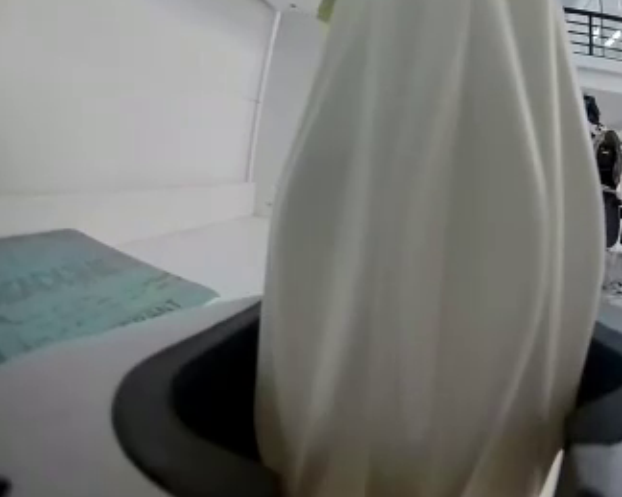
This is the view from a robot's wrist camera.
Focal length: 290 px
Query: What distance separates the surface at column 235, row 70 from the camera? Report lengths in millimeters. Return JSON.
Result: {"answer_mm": 577}
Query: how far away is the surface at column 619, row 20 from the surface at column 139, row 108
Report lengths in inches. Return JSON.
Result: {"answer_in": 212.8}
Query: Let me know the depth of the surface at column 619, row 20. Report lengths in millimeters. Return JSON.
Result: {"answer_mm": 1642}
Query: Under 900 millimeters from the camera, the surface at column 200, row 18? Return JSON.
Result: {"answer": true}
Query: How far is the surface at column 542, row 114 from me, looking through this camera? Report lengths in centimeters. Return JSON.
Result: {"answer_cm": 5.2}
